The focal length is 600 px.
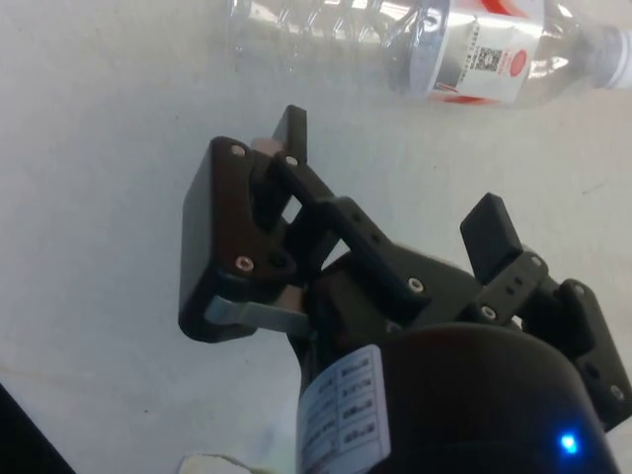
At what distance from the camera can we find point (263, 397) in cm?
59.0

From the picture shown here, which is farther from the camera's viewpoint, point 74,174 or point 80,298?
point 80,298

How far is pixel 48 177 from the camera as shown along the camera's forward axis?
41.9 cm

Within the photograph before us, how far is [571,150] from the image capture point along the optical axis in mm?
409

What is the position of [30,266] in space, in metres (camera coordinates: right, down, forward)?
(-0.225, 0.014, 0.474)

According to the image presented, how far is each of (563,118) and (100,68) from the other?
11.55 inches

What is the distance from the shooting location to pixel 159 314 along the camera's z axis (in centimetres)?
51.2

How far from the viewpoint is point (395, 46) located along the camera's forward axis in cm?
35.9

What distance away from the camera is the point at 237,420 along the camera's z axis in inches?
24.25

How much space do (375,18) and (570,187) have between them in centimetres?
18.8

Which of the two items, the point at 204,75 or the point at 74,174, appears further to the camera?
the point at 74,174

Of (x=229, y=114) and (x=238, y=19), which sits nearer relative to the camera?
(x=238, y=19)

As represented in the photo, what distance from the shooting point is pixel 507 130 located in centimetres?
39.8

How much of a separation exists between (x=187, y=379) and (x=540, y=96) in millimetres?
404

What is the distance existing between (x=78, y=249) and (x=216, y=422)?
0.249m

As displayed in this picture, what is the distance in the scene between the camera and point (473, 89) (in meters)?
0.314

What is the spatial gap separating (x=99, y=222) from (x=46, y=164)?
5.6cm

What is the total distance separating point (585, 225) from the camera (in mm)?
451

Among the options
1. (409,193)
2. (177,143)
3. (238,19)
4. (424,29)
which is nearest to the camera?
(424,29)

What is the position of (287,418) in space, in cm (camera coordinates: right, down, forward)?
(-3.1, 17.3, 61.2)

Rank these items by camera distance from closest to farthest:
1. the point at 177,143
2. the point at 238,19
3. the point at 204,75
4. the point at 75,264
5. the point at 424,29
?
the point at 424,29 < the point at 238,19 < the point at 204,75 < the point at 177,143 < the point at 75,264

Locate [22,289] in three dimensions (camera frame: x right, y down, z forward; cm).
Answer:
(-24.0, 3.4, 49.1)

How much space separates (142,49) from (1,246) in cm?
20.5
